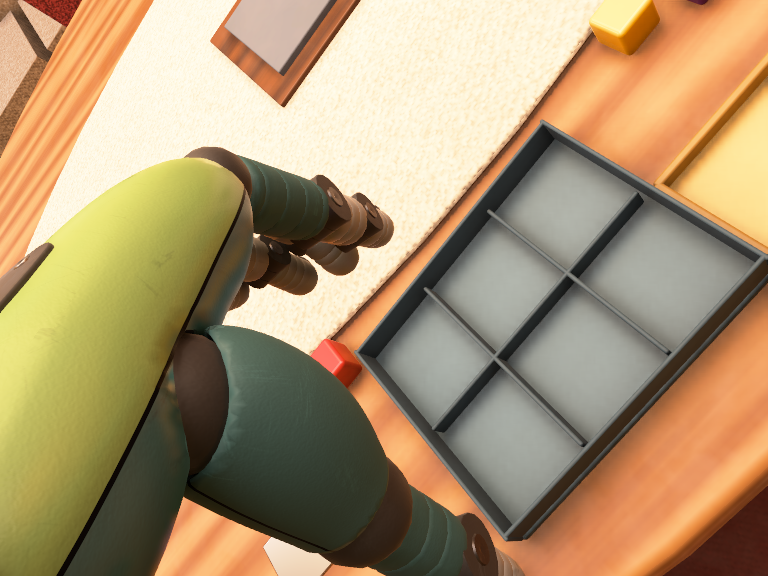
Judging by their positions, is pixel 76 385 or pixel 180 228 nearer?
pixel 76 385

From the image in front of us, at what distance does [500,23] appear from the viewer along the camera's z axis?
21.09 inches

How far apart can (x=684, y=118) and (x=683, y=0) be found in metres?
0.093

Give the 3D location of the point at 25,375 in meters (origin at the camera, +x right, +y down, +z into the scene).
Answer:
(-0.044, 0.011, 0.079)

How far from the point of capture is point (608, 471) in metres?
0.393

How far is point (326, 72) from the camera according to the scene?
652 millimetres

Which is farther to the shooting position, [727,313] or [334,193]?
[727,313]

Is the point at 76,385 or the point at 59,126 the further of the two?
the point at 59,126

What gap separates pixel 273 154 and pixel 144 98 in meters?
0.310

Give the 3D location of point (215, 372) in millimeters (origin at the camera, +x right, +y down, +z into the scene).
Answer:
(-25, 13, 97)

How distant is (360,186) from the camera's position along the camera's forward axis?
1.894 ft

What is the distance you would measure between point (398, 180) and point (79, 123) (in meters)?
0.659

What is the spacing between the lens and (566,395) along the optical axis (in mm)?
416

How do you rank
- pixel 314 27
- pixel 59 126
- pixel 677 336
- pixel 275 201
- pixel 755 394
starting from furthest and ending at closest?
1. pixel 59 126
2. pixel 314 27
3. pixel 677 336
4. pixel 755 394
5. pixel 275 201

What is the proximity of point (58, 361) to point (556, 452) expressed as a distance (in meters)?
0.373

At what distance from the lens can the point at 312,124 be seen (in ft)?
2.106

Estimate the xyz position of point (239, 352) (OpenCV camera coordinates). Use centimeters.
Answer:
(-2.2, 1.0, 10.0)

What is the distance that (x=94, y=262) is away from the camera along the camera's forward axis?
9.7 cm

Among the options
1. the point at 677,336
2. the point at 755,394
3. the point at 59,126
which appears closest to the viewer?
the point at 755,394

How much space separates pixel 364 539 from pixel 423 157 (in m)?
0.454

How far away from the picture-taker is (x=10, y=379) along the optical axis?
7.9 cm

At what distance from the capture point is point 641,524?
374 millimetres

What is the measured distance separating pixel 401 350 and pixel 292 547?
18.0 centimetres
